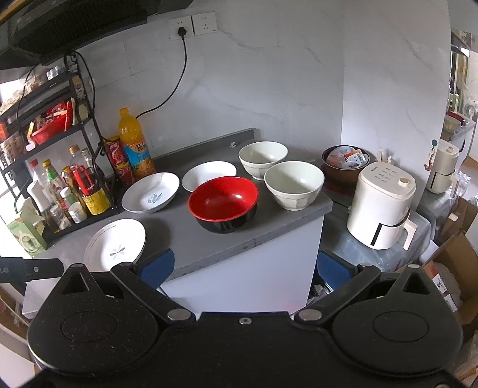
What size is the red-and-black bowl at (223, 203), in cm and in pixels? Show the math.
Actual size ≈ 16.6 cm
Opposite edges: (197, 221), (254, 183)
Apparent size = √((254 - 197)² + (221 - 183)²) = 69 px
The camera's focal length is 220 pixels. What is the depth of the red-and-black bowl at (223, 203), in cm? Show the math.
Depth = focal length · actual size / apparent size = 220 · 16.6 / 69 = 52.9 cm
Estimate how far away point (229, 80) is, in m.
0.78
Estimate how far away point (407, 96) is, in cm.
68.9
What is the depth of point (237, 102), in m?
0.85
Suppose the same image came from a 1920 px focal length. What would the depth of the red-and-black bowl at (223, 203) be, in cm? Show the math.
Depth = focal length · actual size / apparent size = 1920 · 16.6 / 69 = 461.9 cm
